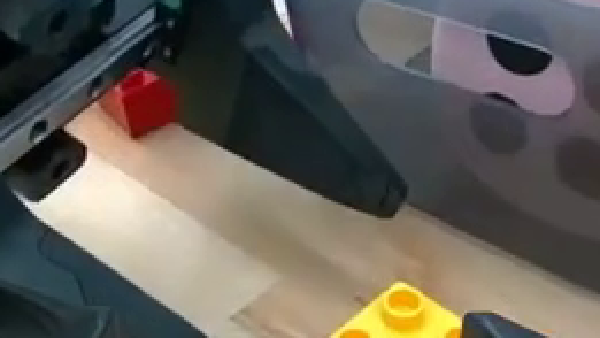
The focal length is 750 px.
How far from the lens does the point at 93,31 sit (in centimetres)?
18.9

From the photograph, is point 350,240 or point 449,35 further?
point 350,240

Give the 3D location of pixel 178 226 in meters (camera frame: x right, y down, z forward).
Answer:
(-0.039, 0.018, 0.233)

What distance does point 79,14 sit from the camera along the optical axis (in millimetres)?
180

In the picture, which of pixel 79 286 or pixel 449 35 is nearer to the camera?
pixel 79 286

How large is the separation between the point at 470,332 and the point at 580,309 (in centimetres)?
10.4

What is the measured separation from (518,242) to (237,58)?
0.291 ft

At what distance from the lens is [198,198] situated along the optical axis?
0.242 metres

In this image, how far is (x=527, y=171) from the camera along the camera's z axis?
191 millimetres

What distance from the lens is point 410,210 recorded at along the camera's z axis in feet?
0.758

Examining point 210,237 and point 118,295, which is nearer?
point 118,295

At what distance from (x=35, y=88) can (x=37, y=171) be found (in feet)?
0.088

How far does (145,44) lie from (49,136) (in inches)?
1.44

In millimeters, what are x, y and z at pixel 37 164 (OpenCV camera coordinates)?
(-70, -1, 194)

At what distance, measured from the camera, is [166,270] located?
21.9 centimetres

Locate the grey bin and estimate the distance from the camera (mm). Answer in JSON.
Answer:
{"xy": [589, 187], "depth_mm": 182}

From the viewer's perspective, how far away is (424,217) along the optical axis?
22.8cm

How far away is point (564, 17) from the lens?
0.160 metres
